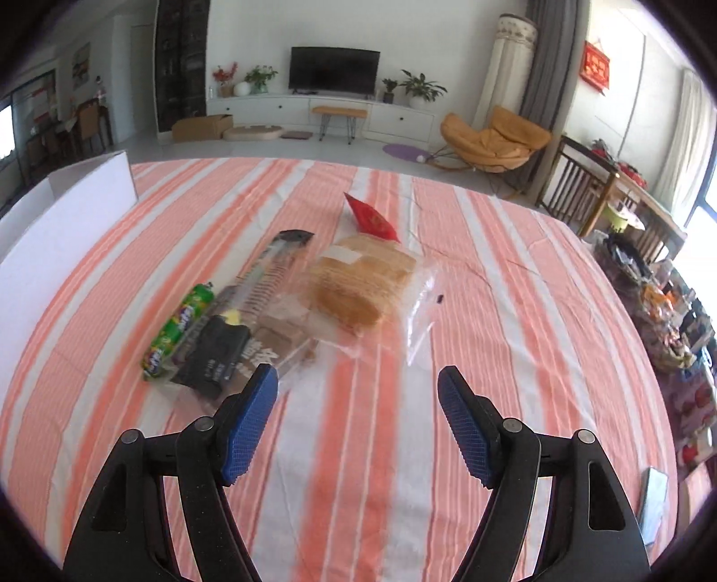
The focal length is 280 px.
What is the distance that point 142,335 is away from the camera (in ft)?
0.621

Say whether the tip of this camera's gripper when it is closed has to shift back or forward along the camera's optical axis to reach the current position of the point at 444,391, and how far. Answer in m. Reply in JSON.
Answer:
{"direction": "back", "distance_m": 0.027}

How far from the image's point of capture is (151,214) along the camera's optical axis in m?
0.315

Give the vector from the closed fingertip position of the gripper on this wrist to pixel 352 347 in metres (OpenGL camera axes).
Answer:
(-0.003, -0.003, -0.084)

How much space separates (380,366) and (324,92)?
2906 millimetres

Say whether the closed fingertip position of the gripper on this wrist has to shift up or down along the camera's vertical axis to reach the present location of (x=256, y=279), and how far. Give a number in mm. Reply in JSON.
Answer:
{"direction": "up", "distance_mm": 51}

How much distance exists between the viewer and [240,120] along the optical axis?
229.3cm

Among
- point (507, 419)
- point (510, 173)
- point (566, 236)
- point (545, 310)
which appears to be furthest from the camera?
point (510, 173)

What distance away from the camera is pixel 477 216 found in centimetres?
40.5

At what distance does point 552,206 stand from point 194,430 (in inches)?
94.78

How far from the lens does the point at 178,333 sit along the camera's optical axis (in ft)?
0.578

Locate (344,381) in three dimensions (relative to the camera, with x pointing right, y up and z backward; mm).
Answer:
(-7, -61, -192)

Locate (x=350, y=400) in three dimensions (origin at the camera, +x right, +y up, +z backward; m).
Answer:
(-0.003, -0.072, -0.182)

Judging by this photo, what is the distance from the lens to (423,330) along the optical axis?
232 mm

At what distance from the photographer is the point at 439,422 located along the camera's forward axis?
0.578ft

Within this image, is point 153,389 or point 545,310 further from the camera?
point 545,310

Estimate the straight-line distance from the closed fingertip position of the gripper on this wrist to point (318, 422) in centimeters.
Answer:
6.6

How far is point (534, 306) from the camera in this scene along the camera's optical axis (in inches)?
10.77

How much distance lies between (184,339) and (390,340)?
16.1cm

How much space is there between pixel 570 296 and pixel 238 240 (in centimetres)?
43.6

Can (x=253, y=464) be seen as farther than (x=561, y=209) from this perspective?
No

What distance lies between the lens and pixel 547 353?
22.7 centimetres

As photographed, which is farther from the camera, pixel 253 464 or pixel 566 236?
pixel 566 236

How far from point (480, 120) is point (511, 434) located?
9.279 feet

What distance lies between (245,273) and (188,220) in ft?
0.487

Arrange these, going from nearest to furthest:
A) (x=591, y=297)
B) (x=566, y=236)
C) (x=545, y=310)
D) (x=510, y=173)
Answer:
1. (x=545, y=310)
2. (x=591, y=297)
3. (x=566, y=236)
4. (x=510, y=173)

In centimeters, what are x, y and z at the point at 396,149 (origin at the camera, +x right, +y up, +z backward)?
(38.0, 133.6, -224.7)
